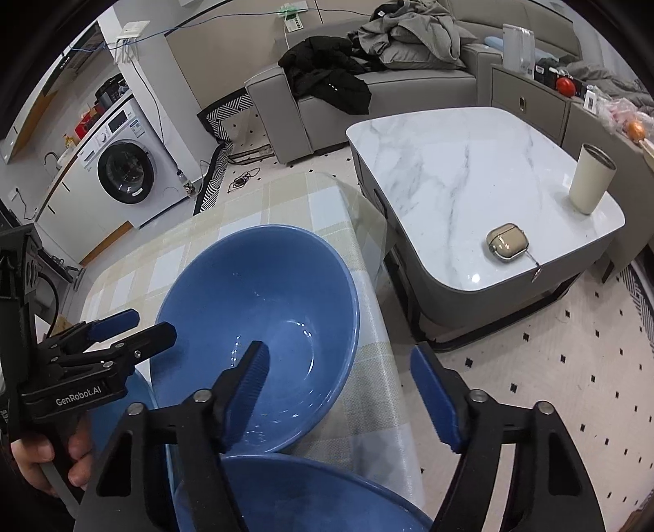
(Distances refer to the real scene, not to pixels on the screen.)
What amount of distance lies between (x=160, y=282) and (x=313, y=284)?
32.4cm

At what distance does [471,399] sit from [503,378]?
0.666m

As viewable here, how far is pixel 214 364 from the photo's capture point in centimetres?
21.0

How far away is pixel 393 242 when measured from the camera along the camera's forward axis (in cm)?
48.4

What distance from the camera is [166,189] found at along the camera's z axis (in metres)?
1.402

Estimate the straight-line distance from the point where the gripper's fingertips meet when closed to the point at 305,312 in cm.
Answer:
9.8

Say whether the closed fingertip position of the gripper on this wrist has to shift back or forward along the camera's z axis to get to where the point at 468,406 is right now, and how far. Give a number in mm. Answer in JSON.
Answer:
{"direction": "back", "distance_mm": 60}

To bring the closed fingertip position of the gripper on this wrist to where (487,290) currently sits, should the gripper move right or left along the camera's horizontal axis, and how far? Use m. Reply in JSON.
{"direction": "right", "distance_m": 0.220}

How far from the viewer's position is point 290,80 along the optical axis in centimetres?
92.0

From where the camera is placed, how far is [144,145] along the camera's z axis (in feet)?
3.511

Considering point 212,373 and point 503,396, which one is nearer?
point 212,373

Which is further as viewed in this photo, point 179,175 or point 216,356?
point 179,175

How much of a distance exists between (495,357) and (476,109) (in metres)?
0.821

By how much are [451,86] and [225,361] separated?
154.3 centimetres

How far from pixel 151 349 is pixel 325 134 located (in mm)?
1348

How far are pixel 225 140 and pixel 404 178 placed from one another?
1911 mm

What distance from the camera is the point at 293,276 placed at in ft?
0.716

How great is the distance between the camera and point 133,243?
151.1 centimetres

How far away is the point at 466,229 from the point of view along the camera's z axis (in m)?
0.375

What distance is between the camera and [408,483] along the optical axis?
0.501 feet

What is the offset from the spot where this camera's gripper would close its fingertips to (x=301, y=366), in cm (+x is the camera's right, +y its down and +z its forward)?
(-3.4, 3.6, 8.2)

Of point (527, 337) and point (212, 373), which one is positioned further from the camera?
point (527, 337)

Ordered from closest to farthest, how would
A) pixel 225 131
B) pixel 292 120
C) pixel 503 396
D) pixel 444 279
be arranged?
pixel 444 279 < pixel 503 396 < pixel 292 120 < pixel 225 131

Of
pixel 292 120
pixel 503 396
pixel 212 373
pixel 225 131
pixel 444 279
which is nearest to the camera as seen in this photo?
pixel 212 373

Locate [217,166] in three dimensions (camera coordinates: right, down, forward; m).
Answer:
(-0.908, -0.876, 1.583)

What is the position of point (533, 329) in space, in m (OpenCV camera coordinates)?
(0.595, 0.140, 0.582)

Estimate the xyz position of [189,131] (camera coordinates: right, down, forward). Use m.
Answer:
(-1.032, -1.051, 1.278)
